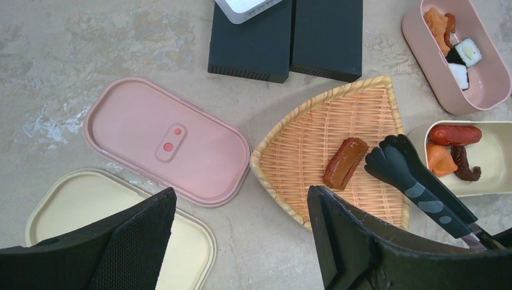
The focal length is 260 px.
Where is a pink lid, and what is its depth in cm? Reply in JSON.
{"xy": [151, 132], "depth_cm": 29.8}
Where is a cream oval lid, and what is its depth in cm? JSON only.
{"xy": [89, 194], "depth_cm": 27.6}
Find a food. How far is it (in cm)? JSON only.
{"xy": [351, 153], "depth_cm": 32.9}
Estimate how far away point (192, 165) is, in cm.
30.3
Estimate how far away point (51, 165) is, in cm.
27.5
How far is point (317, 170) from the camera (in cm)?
32.9
